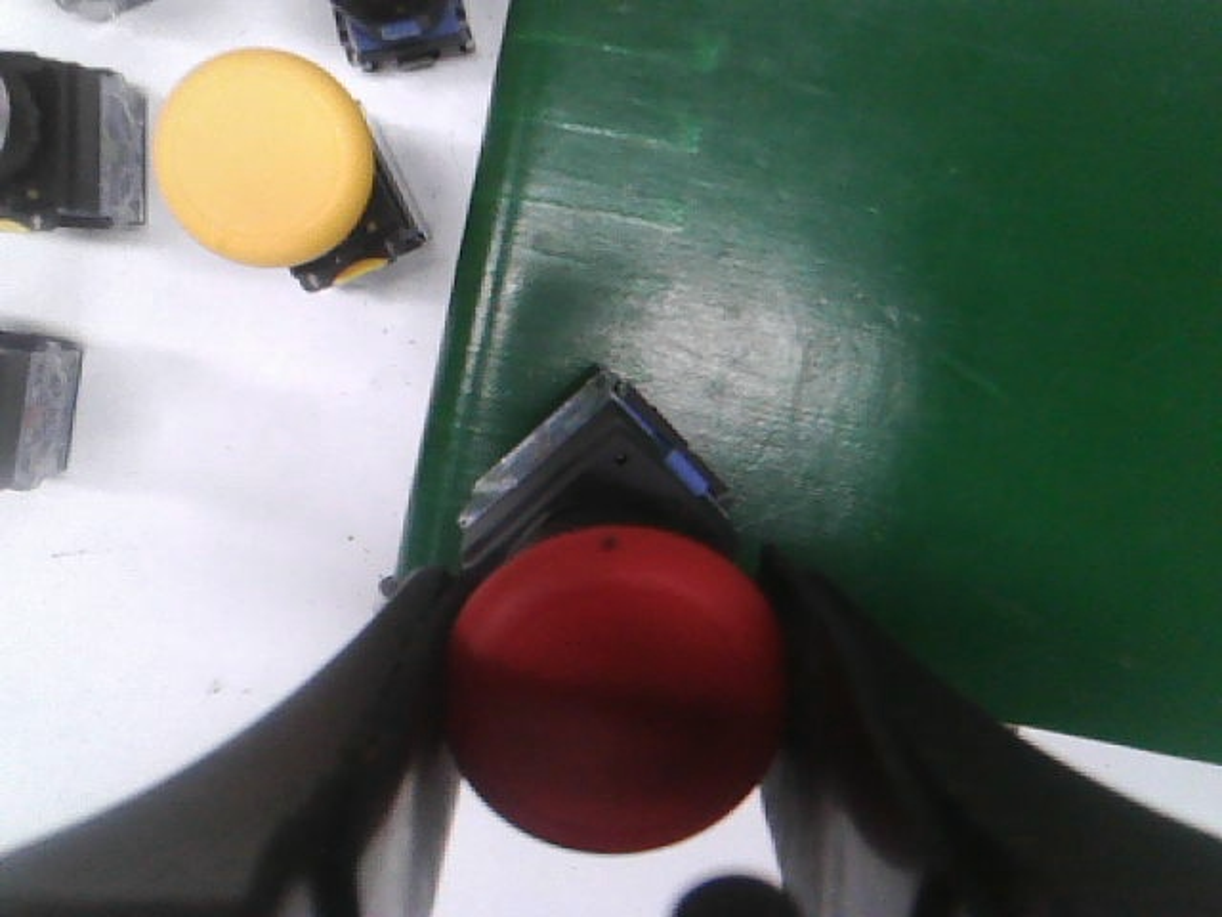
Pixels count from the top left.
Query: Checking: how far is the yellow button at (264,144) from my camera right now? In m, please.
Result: Maybe 0.166 metres.
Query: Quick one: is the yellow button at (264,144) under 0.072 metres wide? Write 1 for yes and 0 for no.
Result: 1
